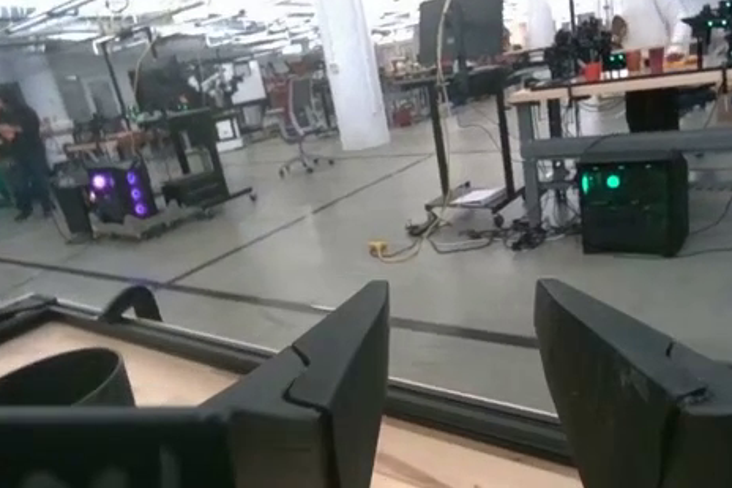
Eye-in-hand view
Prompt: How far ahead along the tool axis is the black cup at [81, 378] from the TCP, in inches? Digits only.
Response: 5.4

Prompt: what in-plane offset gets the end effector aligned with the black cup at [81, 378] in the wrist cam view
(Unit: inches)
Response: left by 7.8 and down by 5.3

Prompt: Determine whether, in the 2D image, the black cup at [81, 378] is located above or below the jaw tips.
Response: below

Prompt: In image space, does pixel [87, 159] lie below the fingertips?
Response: no

